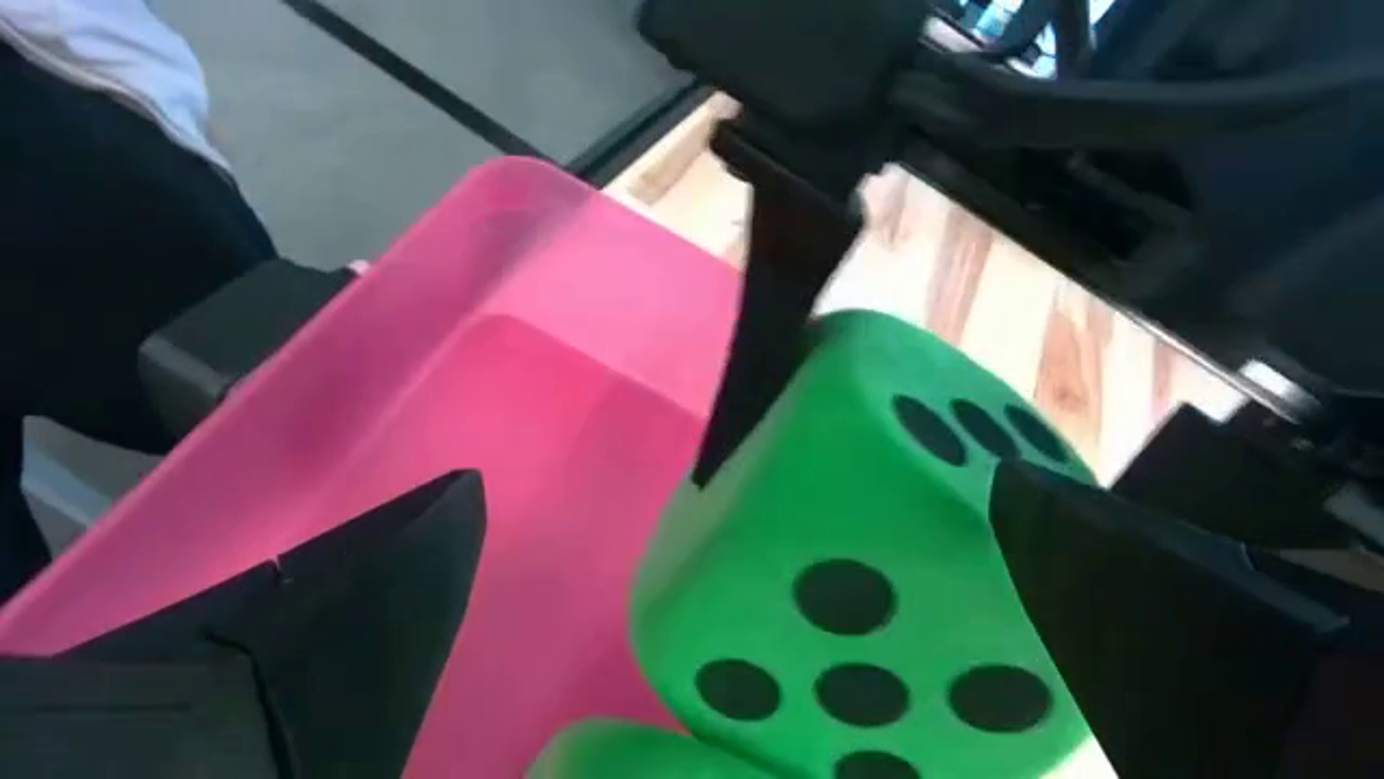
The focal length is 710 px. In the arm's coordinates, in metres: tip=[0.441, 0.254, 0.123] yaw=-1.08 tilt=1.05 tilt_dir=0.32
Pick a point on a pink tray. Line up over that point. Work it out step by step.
Pink tray: at (511, 358)
Spot straight below the gripper: (709, 568)
Offset right in the picture ≈ -0.045 m
Offset up in the picture ≈ 0.116 m
Picture right, in the arm's axes = (cos(yaw), sin(yaw)) = (cos(-1.08), sin(-1.08)) = (0.471, -0.882)
Picture up, in the arm's axes = (-sin(yaw), cos(yaw)) = (0.882, 0.471)
Move = offset right · picture right + offset up · picture up = -0.045 · (0.471, -0.882) + 0.116 · (0.882, 0.471) = (0.081, 0.094) m
Target = tip + move = (0.441, 0.254) + (0.081, 0.094) = (0.522, 0.348) m
Distance to move = √(0.081² + 0.094²) = 0.124 m
Lined up already (within 0.02 m)? 0.124 ≥ 0.02, so no
